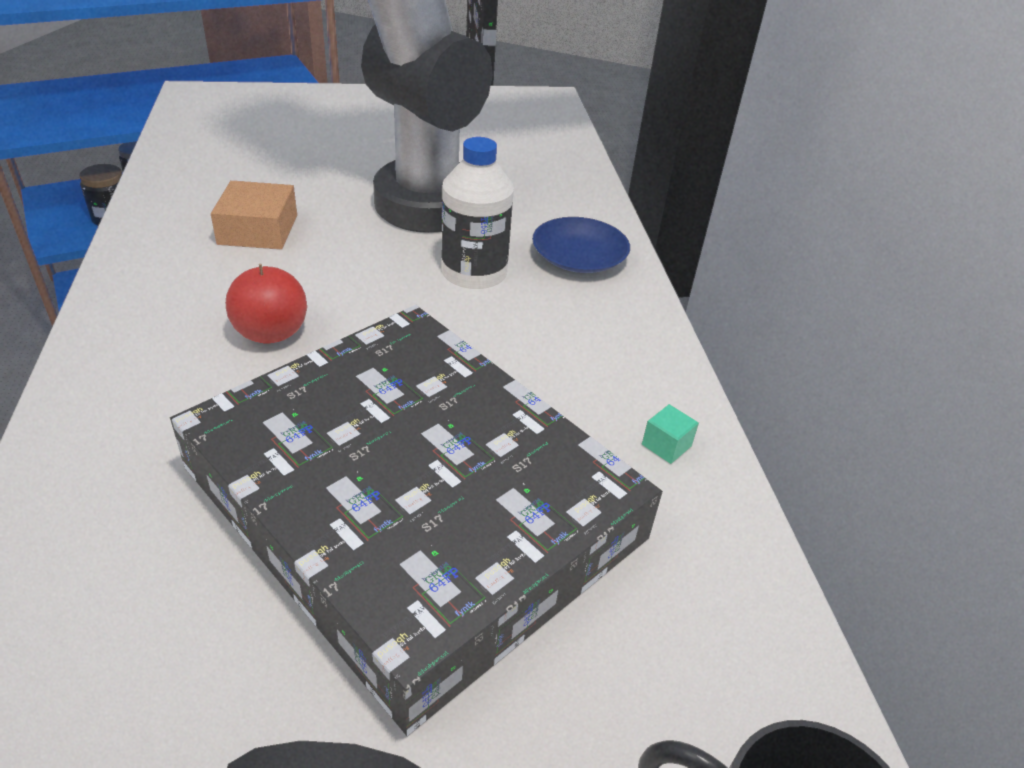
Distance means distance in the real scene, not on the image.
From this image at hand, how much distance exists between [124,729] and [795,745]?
350mm

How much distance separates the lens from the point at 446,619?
1.466 feet

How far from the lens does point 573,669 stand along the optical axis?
486mm

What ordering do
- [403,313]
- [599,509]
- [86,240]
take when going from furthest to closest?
[86,240], [403,313], [599,509]

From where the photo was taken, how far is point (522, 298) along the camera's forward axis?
0.768 m

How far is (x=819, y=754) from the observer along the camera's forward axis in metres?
0.379

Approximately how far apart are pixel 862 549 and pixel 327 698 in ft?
2.362

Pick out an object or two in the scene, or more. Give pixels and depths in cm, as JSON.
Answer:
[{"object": "box", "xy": [254, 215], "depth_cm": 77.8}]

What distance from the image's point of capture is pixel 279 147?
965 millimetres

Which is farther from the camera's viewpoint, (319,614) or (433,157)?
(433,157)

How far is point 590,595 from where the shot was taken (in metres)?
0.526

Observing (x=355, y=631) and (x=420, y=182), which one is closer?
(x=355, y=631)

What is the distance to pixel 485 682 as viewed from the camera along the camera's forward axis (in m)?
0.476

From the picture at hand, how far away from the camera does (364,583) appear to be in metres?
0.461

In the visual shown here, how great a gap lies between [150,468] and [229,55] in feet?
6.487

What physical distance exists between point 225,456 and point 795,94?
89.3 cm

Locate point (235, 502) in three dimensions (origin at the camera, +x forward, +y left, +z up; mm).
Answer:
(513, 175, -75)

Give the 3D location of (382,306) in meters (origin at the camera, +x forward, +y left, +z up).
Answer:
(0.744, 0.119, 0.071)
